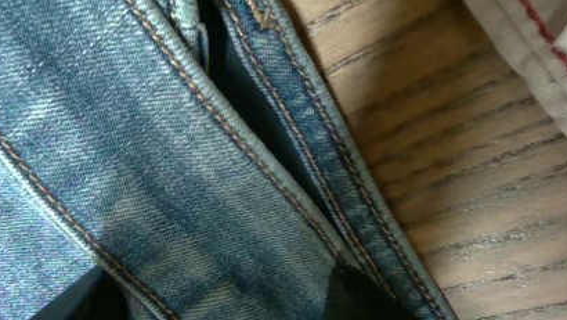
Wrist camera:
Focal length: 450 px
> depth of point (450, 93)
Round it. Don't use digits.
eight centimetres
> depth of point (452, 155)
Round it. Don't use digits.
nine centimetres
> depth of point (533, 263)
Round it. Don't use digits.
ten centimetres
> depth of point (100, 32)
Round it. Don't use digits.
eight centimetres
